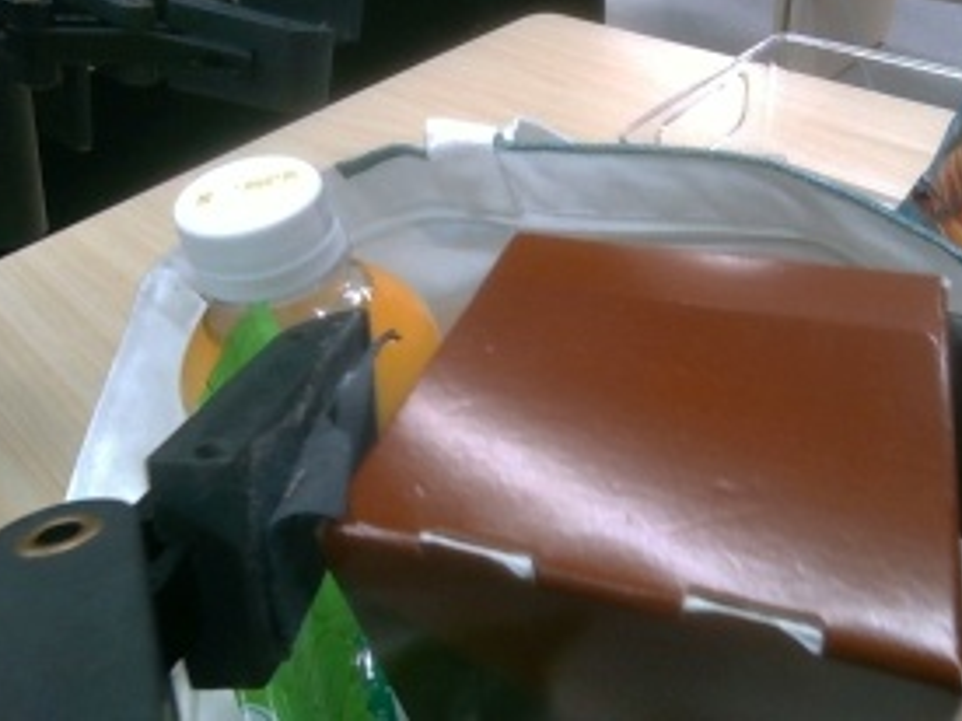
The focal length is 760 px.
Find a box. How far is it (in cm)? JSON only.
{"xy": [673, 372], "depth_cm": 7.9}
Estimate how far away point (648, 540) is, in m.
0.063
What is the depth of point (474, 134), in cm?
22.7
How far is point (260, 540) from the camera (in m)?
0.068
